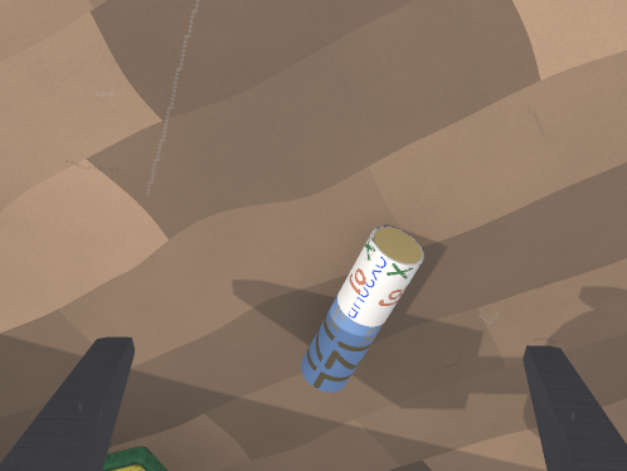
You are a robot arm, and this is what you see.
- Is the point at (606, 372) further back in the scene than the battery at (361, 307)?
[A] Yes
[B] No
- [A]
- The point at (311, 312) is how far from the camera?
[A] 328 mm
[B] 604 mm
[C] 1114 mm
[D] 178 mm
- [D]
- Estimate the camera's range to the point at (107, 1).
[A] 457 mm
[B] 127 mm
[C] 869 mm
[D] 241 mm
- [B]
- Checking: how far is the point at (25, 4) from my camera right now?
[A] 27 mm
[B] 128 mm
[C] 59 mm
[D] 278 mm
- [B]
- So which is further, the point at (344, 45) or the point at (112, 194)?
[A] the point at (344, 45)
[B] the point at (112, 194)
- [B]
